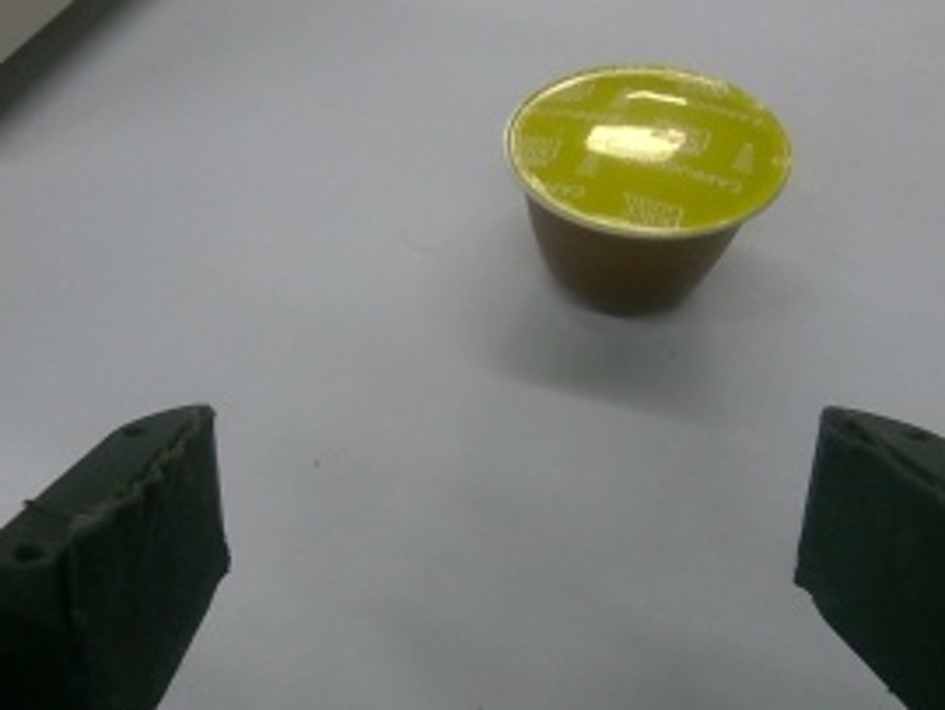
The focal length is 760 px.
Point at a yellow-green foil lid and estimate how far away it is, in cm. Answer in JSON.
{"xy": [649, 152], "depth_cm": 14.0}
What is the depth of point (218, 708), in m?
0.122
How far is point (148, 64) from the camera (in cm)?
23.7
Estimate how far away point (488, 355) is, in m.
0.162
